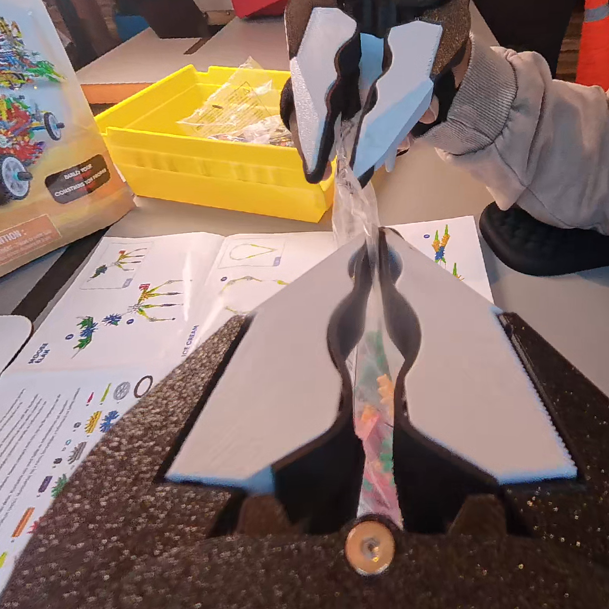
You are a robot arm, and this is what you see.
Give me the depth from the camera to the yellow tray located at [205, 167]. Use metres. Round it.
about 0.51 metres
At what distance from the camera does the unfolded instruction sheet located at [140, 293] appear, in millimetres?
about 471 millimetres
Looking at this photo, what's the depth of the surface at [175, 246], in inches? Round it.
about 20 inches
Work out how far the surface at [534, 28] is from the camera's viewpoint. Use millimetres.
about 898 millimetres
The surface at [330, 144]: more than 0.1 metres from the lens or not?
yes
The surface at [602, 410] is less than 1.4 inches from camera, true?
no
